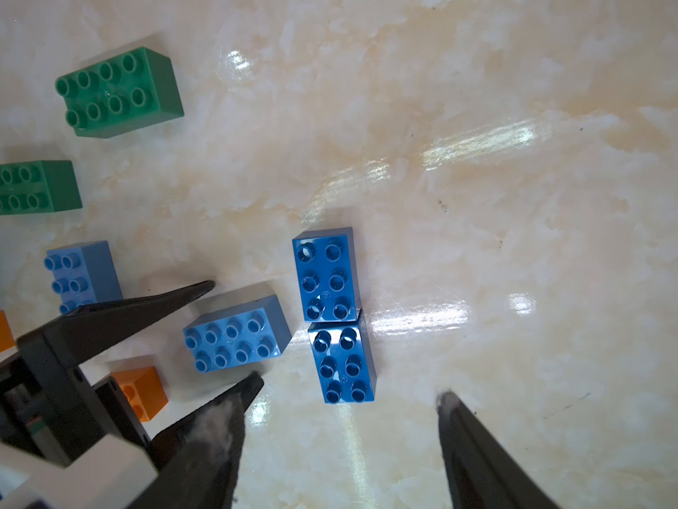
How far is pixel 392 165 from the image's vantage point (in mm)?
165

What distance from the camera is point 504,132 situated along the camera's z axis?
0.150 metres

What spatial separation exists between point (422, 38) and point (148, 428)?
13.07 inches

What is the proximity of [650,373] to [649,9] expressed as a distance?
17.0 centimetres

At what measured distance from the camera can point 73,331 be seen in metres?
0.132

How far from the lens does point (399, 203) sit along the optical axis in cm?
16.9

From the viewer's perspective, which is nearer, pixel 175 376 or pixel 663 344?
pixel 663 344

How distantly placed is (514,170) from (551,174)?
18 mm

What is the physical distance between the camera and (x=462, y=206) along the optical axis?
16.2cm

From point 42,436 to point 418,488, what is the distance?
21.7 cm

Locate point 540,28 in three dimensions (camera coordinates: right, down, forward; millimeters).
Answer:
(96, -100, 137)

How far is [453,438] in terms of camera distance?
3.57 inches

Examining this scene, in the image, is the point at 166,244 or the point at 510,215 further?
the point at 166,244

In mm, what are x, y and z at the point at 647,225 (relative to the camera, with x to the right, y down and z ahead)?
(155, -14, 148)

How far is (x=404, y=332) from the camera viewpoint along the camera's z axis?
18.7 centimetres

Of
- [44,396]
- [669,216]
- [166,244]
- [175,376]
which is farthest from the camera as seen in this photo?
[175,376]

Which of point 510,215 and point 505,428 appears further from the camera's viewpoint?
point 505,428

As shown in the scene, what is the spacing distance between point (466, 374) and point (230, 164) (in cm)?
19.1

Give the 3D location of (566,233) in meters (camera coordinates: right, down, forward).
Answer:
(0.120, -0.010, 0.156)

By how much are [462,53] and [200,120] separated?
15.3cm

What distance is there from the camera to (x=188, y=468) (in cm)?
6.9

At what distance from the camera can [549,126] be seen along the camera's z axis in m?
0.146

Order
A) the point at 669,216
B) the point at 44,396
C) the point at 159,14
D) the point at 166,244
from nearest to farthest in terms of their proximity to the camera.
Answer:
the point at 44,396 < the point at 669,216 < the point at 159,14 < the point at 166,244
